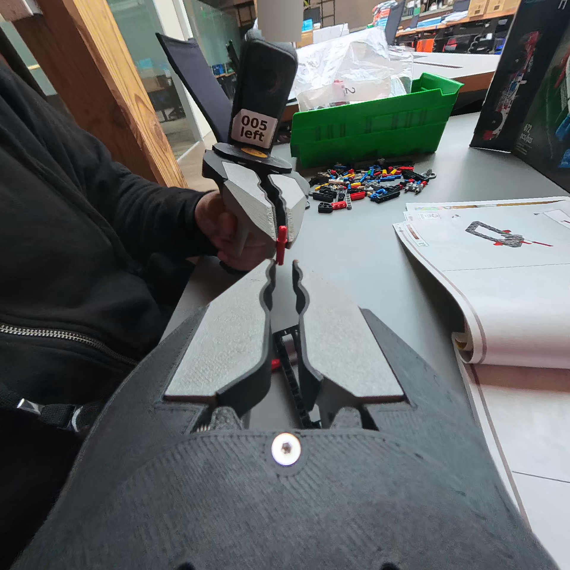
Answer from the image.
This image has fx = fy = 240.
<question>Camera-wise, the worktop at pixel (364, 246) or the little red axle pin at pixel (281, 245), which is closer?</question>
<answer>The little red axle pin</answer>
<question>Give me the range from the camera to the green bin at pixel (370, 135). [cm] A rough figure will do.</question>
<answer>45 cm</answer>
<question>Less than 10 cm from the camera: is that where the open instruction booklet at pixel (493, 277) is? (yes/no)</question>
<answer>No</answer>
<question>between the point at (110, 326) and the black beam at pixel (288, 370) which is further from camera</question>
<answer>The point at (110, 326)</answer>
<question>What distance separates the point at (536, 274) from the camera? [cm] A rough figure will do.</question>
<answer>19 cm</answer>
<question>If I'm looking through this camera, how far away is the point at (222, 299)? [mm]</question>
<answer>100 mm</answer>
